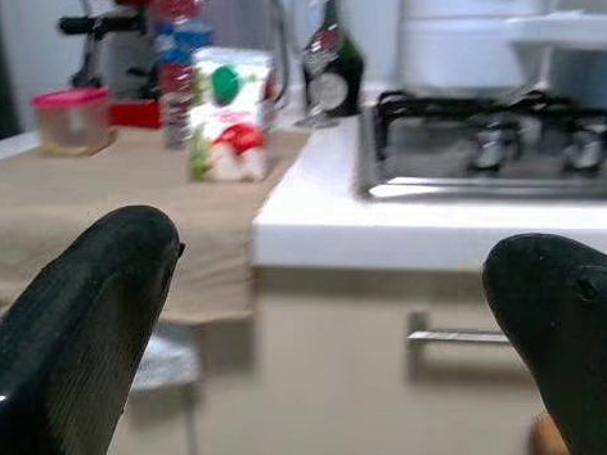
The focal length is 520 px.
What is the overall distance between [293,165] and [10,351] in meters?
0.450

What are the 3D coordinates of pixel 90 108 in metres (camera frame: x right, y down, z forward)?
(-0.244, -0.135, 0.580)

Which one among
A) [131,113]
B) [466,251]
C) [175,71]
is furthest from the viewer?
[131,113]

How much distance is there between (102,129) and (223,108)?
23.9cm

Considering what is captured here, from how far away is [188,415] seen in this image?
0.455 meters

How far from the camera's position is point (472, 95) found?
0.624 metres

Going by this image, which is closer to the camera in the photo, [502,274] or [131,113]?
[502,274]

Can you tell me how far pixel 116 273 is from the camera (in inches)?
2.97

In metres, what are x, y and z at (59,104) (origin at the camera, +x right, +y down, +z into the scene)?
(-0.266, -0.133, 0.552)

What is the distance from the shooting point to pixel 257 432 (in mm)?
453

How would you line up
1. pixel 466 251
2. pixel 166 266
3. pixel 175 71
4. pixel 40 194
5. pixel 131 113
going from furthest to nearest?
pixel 131 113, pixel 175 71, pixel 40 194, pixel 466 251, pixel 166 266

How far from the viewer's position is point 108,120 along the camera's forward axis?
62.0 centimetres

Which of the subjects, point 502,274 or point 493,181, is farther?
point 493,181

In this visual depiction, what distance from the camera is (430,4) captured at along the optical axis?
23.82 inches

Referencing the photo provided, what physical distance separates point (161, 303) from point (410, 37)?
2.014 ft

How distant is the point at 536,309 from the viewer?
0.289 feet

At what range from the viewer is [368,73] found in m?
0.844

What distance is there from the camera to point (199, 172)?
1.476ft

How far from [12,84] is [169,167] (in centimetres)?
59.3

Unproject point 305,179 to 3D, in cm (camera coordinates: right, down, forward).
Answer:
(0.0, -4.2, 45.9)

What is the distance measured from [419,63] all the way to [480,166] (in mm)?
249

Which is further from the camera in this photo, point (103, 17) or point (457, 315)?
point (103, 17)
